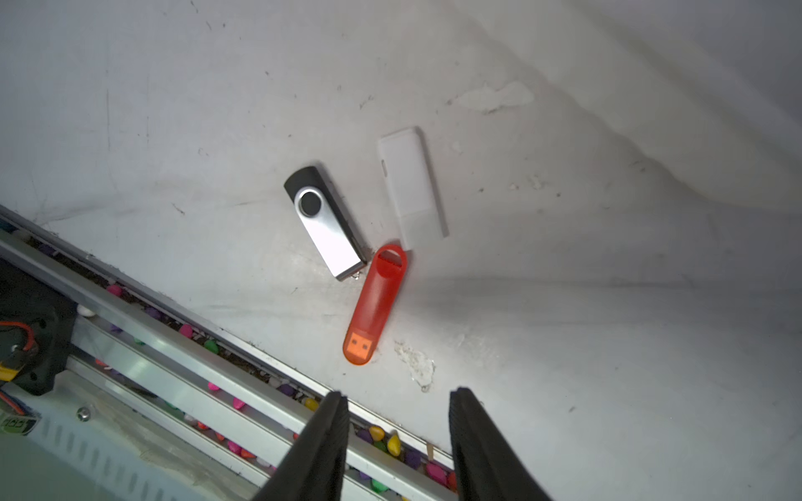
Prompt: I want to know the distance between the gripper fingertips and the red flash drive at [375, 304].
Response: 54 mm

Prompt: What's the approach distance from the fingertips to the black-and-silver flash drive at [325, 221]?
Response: 66 mm

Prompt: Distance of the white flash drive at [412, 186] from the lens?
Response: 132 mm

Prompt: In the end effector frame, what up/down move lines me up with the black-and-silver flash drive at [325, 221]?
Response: 36 mm up

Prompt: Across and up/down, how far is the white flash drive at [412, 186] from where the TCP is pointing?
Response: 6 mm right / 52 mm up

